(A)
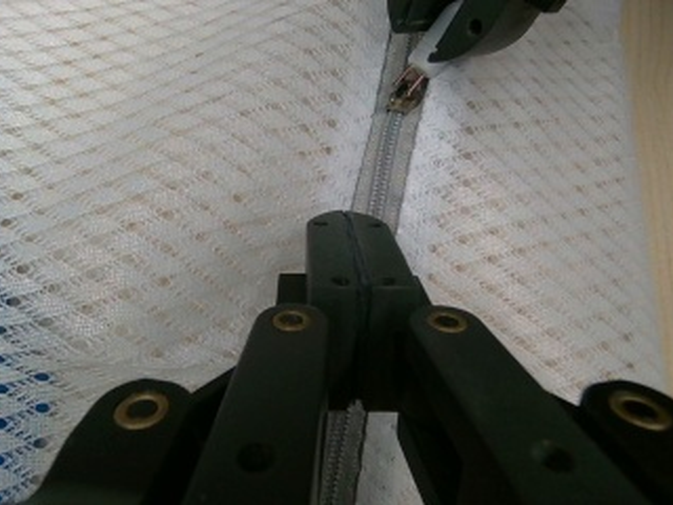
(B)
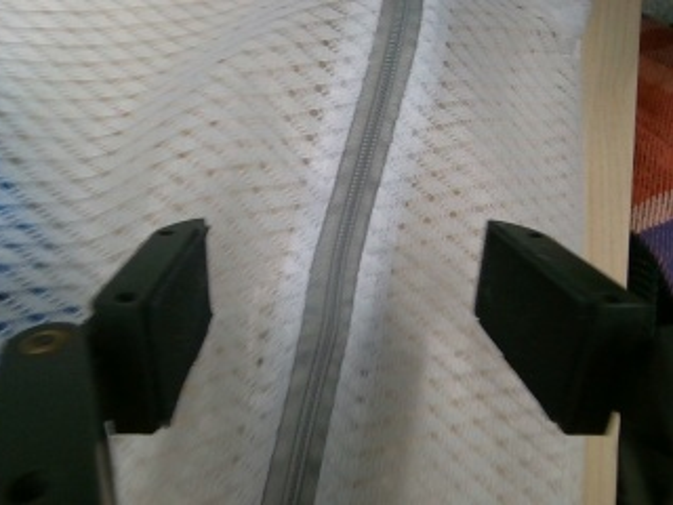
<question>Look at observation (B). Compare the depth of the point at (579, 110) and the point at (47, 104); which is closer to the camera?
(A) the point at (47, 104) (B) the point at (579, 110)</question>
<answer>A</answer>
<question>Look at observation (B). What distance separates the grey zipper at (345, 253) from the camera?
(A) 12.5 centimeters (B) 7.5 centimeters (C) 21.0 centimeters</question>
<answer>A</answer>
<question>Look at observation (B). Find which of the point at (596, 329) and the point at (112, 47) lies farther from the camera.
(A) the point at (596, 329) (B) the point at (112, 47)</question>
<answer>B</answer>
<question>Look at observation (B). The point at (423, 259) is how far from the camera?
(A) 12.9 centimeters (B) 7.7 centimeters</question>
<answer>A</answer>
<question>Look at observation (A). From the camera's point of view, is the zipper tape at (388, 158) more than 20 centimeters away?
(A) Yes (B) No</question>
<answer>B</answer>
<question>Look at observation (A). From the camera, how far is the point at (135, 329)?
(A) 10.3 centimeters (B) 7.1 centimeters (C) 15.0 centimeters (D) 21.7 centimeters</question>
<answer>A</answer>
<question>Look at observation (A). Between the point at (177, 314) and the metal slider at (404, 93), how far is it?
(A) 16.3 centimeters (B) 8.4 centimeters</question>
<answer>B</answer>
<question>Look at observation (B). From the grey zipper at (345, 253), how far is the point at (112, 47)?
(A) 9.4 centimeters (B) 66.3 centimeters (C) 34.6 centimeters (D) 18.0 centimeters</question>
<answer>A</answer>
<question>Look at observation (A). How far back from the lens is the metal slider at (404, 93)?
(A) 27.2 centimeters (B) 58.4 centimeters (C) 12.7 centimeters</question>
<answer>C</answer>
